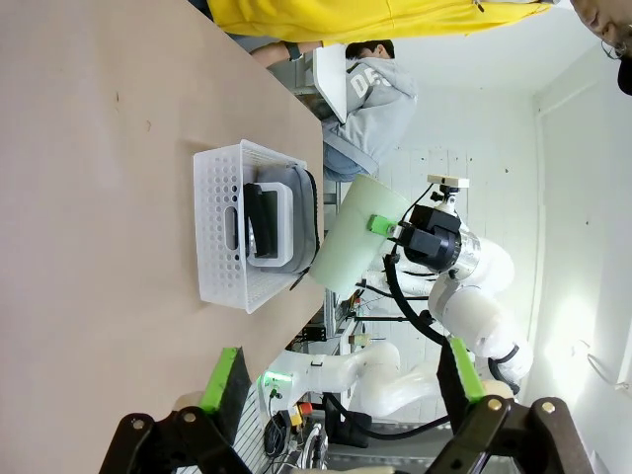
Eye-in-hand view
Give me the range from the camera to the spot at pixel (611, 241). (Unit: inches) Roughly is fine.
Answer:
It's 74 inches away.
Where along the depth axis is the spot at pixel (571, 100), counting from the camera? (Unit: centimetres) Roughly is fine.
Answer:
The depth is 227 centimetres.
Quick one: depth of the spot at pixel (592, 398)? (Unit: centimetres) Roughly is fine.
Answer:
Roughly 191 centimetres from the viewpoint.
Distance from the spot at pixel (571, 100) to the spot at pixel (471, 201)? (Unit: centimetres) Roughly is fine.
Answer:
143 centimetres
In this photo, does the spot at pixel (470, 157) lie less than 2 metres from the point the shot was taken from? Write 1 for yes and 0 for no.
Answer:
0
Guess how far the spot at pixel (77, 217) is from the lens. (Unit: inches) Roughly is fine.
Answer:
Roughly 10 inches.
